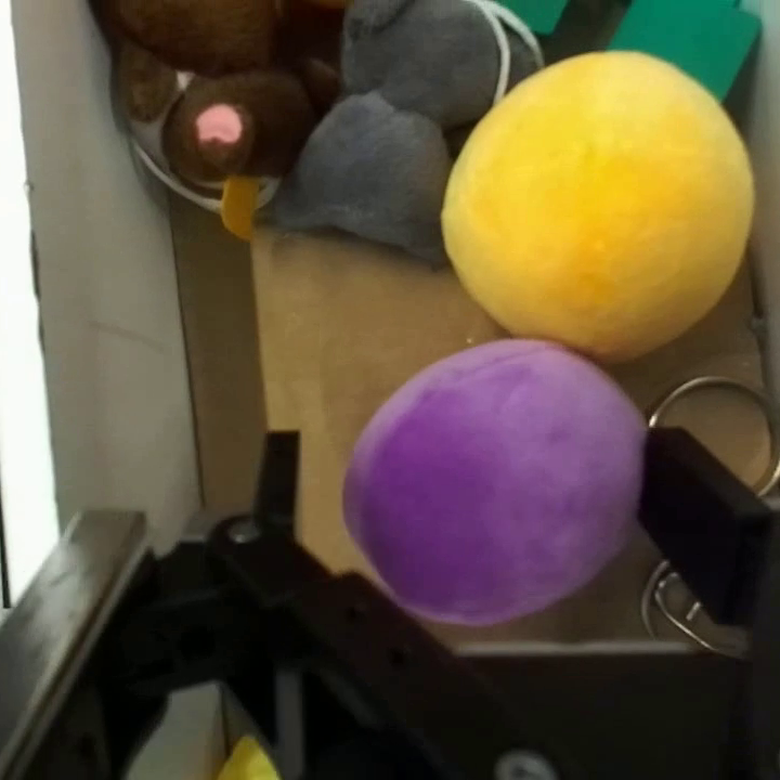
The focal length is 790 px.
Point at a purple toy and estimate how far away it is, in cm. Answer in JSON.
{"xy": [498, 489], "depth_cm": 15.0}
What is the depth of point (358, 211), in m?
0.194
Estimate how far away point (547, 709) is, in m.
0.085
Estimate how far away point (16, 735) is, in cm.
7.9
